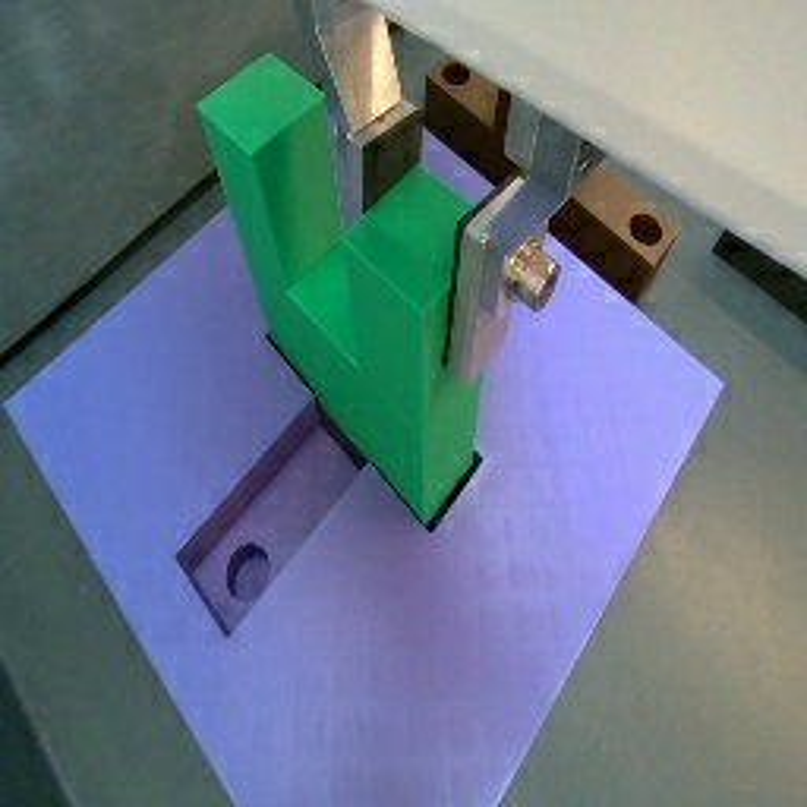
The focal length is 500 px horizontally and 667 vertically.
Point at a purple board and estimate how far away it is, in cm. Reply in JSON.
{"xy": [392, 663], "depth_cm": 17.9}
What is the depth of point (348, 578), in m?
0.190
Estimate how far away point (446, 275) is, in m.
0.125
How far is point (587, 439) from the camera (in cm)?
21.2
